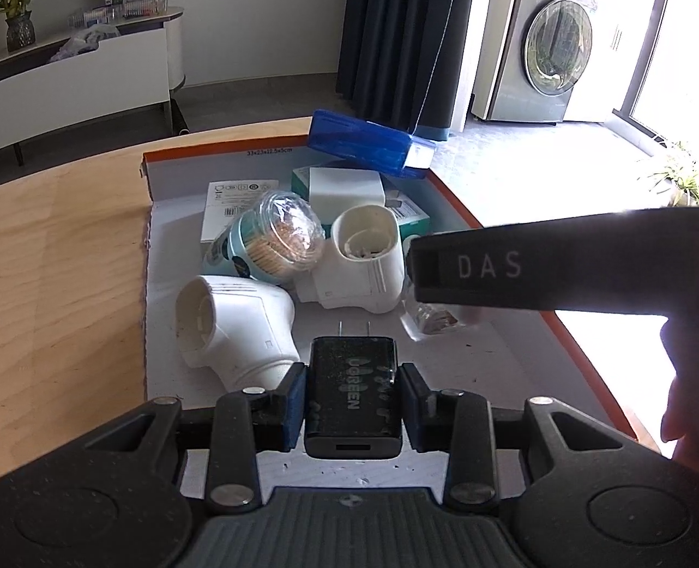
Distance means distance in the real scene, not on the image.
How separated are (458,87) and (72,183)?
1072 millimetres

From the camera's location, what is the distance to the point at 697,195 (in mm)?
1124

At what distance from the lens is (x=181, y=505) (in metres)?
0.056

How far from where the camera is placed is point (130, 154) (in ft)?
1.140

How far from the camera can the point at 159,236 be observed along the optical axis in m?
0.258

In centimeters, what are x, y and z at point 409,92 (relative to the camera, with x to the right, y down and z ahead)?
(17.0, -54.7, 108.1)

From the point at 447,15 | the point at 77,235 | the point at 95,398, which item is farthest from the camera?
the point at 447,15

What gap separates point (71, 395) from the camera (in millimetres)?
168

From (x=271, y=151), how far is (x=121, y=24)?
0.891 m

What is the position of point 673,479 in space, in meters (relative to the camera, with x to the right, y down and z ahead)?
(0.061, 0.036, 0.052)

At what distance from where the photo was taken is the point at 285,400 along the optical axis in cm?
10.3

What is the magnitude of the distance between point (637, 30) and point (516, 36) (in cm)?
103.5

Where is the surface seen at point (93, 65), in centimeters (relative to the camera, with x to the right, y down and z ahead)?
(-61.5, -52.6, 74.3)

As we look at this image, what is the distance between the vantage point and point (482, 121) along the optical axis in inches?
56.18

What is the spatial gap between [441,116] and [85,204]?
1.053 meters

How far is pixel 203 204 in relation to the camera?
0.941 ft

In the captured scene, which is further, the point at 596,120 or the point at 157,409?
the point at 596,120

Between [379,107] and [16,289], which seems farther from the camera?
[379,107]

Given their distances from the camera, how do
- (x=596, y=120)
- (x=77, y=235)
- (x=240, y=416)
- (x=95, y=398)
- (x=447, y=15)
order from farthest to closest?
(x=596, y=120) > (x=447, y=15) > (x=77, y=235) > (x=95, y=398) > (x=240, y=416)

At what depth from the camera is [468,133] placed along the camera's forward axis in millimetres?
1333

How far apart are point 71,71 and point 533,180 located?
1.360 metres

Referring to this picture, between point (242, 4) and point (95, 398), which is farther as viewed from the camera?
point (242, 4)

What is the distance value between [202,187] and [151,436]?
0.250 metres
